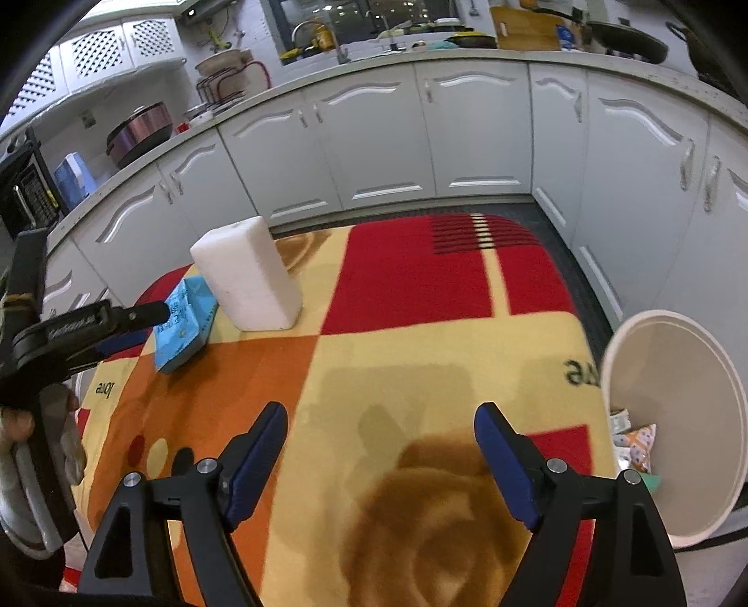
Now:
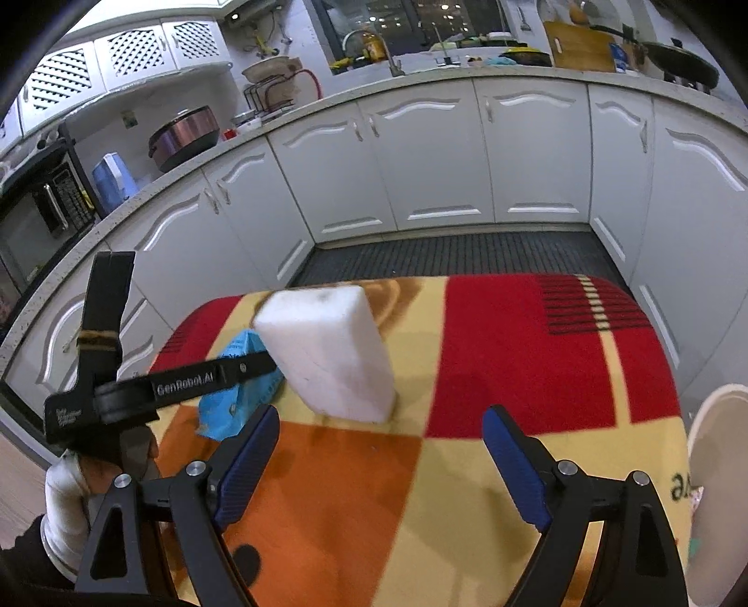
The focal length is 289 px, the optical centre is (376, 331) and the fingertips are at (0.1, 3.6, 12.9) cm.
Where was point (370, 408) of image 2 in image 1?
[276, 315]
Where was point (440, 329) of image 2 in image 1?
[341, 260]
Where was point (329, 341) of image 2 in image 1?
[237, 255]
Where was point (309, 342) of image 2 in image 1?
[224, 259]
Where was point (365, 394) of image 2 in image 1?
[268, 299]
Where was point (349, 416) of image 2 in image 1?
[262, 327]
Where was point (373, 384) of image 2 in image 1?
[276, 293]
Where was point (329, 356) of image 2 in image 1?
[240, 271]
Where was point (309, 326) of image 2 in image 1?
[224, 247]
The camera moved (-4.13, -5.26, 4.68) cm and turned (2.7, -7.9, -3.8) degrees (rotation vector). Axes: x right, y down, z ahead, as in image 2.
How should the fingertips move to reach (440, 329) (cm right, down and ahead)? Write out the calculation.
In image 1: (341, 260)
Lens distortion: small
With the camera's turn undone = (341, 260) rotated by (-2.7, 7.9, 3.8) degrees = (385, 274)
Parallax in x = 385 - 440 = -55 px
Pixels from centre = 385 - 376 = 9 px
Depth = (focal length * move right - pixels from centre * move ahead) / parallax = (289 * (-4.13) - 9 * 4.68) / (-55) = (-1193.57 - 42.12) / (-55) = -1235.69 / (-55) = 22.5 cm
Right of the camera = (x - centre x) * depth / focal length = (440 - 376) * 22.5 / 289 = 5.0 cm
Down from the camera = (y - centre y) * depth / focal length = (329 - 331) * 22.5 / 289 = -0.2 cm
Offset = (right, down, depth) - fingertips = (5.0, -0.2, 22.5) - (0.1, 3.6, 12.9) = (4.9, -3.8, 9.6) cm
Between the fingers? no
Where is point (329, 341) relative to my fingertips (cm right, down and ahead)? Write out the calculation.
In image 1: (237, 255)
Lens distortion: too large to triangulate
Estimated depth ~ 13.0 cm
Right of the camera = (x - centre x) * depth / focal length = (329 - 376) * 13.0 / 289 = -2.1 cm
Down from the camera = (y - centre y) * depth / focal length = (341 - 331) * 13.0 / 289 = 0.4 cm
Offset = (right, down, depth) - fingertips = (-2.1, 0.4, 13.0) - (0.1, 3.6, 12.9) = (-2.2, -3.2, 0.1) cm
Between the fingers? no
